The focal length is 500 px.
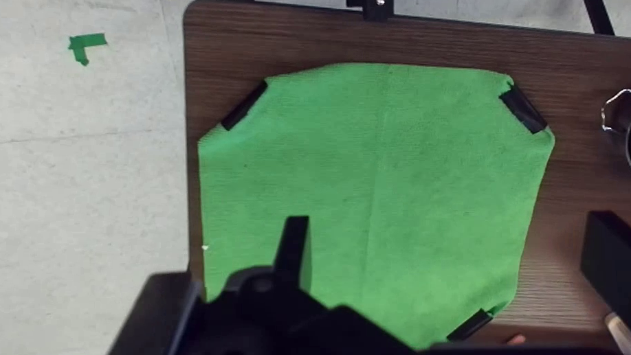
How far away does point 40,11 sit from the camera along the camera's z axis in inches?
44.56

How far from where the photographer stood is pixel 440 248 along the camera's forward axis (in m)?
0.472

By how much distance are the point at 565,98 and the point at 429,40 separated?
13.0cm

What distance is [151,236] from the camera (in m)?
1.373

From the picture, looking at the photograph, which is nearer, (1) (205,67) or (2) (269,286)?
(2) (269,286)

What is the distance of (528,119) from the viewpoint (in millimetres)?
417

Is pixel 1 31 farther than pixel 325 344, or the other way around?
pixel 1 31

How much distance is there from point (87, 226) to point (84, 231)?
15 mm

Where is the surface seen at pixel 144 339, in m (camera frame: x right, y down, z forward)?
(-0.032, 0.030, 0.098)

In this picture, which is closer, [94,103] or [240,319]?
[240,319]

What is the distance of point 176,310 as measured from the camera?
106 millimetres

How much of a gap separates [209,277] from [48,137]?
36.85 inches

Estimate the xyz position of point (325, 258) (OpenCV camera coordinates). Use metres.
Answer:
(0.010, 0.078, 0.483)

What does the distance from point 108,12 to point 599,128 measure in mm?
1032

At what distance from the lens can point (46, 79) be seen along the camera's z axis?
1199 mm

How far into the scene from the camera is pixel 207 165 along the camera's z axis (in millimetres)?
452

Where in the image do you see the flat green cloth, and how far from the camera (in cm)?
(375, 191), 45.3 cm

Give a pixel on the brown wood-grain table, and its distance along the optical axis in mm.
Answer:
(577, 68), 402 mm

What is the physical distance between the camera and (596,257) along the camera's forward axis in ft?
0.478
